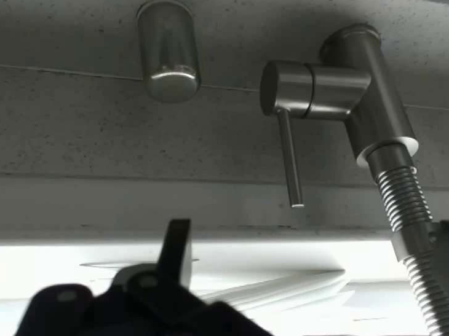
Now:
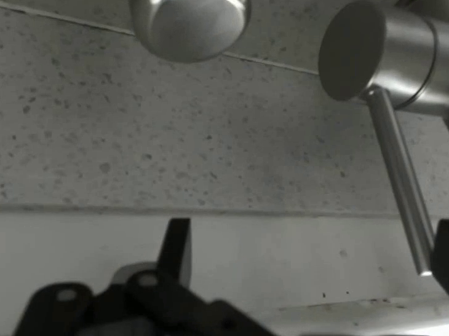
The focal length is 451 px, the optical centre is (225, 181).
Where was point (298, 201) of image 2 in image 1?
[253, 174]
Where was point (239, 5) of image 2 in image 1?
[192, 77]
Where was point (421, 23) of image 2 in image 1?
[305, 71]
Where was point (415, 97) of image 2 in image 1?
[308, 110]
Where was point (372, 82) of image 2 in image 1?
[276, 105]
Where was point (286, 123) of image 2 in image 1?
[254, 128]
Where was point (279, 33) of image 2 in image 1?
[249, 72]
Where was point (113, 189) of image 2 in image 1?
[143, 168]
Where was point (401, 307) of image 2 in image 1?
[294, 229]
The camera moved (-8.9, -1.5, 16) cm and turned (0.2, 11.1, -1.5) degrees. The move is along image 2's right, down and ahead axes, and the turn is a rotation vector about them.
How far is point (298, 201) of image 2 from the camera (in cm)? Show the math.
In image 1: (253, 174)
Lens distortion: small
Without the rotation = (253, 174) rotated by (-0.2, -11.1, 1.5) degrees = (165, 175)
Parallax in x = 165 - 298 = -133 px
Pixels from centre = 165 - 225 = -60 px
Depth = (focal length × move right - pixels from centre × move ahead) / parallax = (451 × (-8.9) - (-60) × 16) / (-133) = (-4013.9 - (-960)) / (-133) = -3053.9 / (-133) = 23.0 cm
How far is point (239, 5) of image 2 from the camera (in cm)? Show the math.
In image 1: (192, 77)
Lens distortion: small
Without the rotation = (192, 77) rotated by (-0.2, -11.1, 1.5) degrees = (105, 73)
Parallax in x = 105 - 239 = -134 px
Pixels from centre = 105 - 225 = -120 px
Depth = (focal length × move right - pixels from centre × move ahead) / parallax = (451 × (-8.9) - (-120) × 16) / (-134) = (-4013.9 - (-1920)) / (-134) = -2093.9 / (-134) = 15.6 cm
